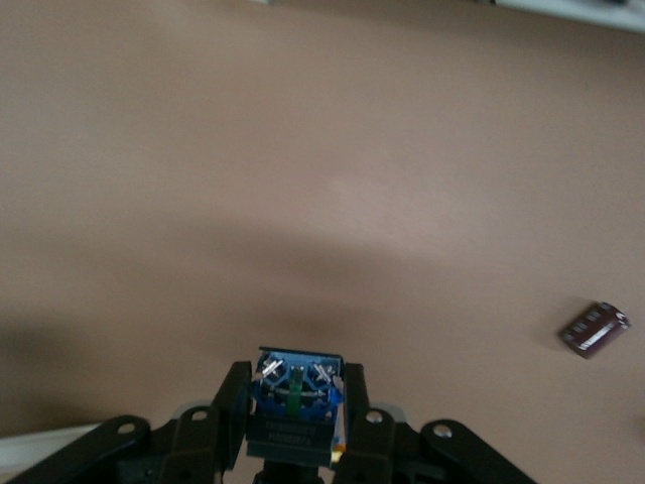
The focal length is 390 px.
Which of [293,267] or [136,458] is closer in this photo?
[136,458]

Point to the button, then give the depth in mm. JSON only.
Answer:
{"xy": [292, 398], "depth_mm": 149}

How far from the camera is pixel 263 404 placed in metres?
0.150

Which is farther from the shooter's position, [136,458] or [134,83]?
[134,83]

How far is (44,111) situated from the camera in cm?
42.4

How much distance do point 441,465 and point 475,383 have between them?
0.332 metres

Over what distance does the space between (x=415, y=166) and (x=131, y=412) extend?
1.335ft

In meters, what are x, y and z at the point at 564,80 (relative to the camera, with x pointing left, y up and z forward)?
(-0.233, 0.159, 0.375)

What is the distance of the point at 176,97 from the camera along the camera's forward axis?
16.14 inches

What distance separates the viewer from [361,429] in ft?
0.365

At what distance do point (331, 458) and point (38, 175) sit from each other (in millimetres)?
455

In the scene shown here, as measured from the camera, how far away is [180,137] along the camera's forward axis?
411mm

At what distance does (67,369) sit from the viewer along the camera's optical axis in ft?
1.425

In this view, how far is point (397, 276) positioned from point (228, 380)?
0.915 feet

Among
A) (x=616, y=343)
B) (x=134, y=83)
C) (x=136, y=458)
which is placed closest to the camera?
(x=136, y=458)

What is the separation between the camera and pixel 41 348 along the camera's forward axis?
1.430ft

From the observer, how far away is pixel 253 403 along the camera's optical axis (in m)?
0.153

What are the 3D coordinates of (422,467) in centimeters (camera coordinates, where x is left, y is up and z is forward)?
(-2.6, -6.0, 10.3)
